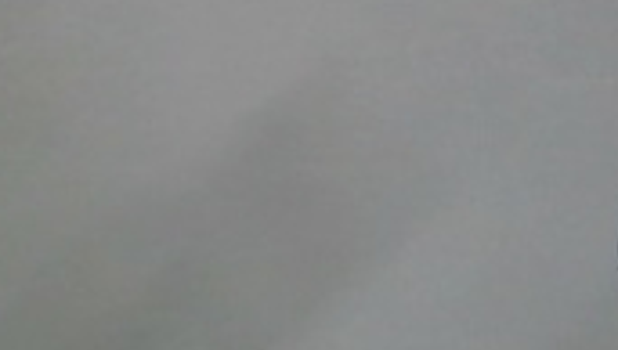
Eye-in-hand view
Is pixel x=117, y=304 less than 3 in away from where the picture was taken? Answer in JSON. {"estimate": false}
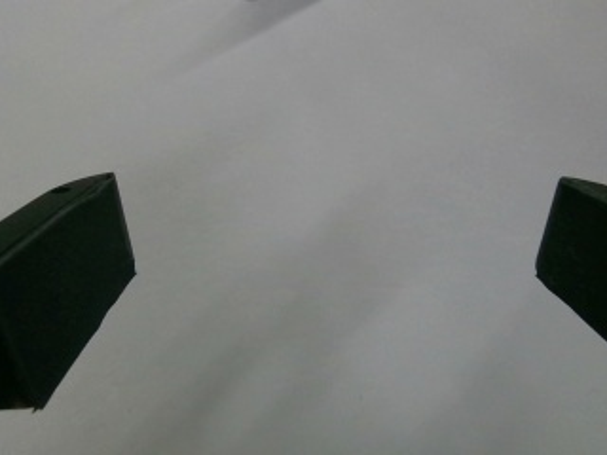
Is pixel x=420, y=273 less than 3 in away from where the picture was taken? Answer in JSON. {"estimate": false}
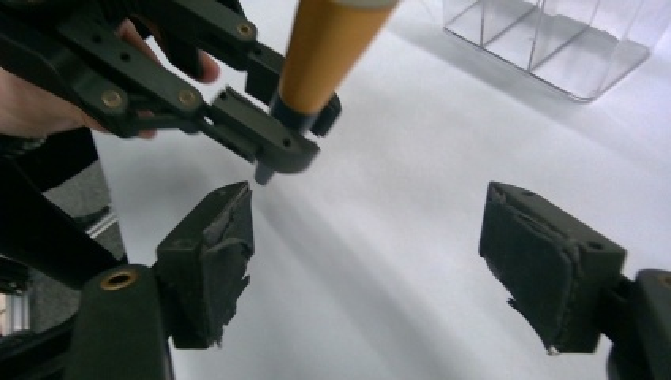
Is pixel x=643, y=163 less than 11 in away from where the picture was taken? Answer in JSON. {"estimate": true}
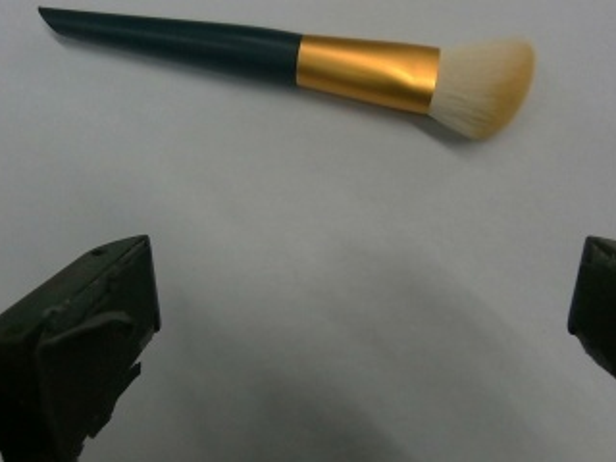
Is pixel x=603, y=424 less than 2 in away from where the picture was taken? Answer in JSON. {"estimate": false}
